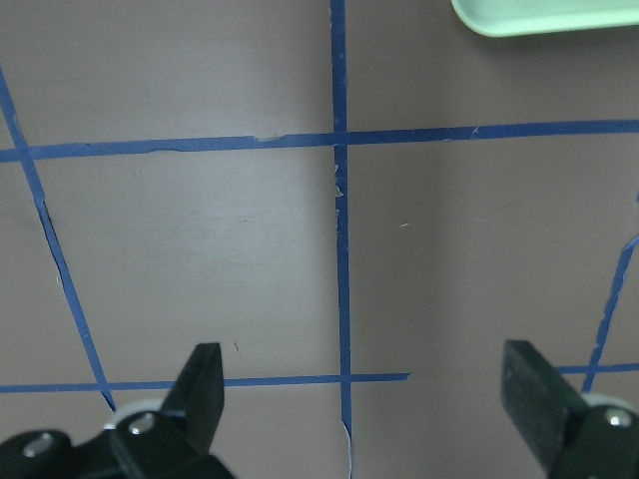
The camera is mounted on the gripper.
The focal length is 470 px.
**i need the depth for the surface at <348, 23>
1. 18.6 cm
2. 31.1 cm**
2

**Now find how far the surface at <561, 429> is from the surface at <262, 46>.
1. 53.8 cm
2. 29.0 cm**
2

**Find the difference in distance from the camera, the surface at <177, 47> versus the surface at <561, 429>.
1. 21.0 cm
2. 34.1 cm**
1

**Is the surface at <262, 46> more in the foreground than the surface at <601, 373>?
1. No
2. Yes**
2

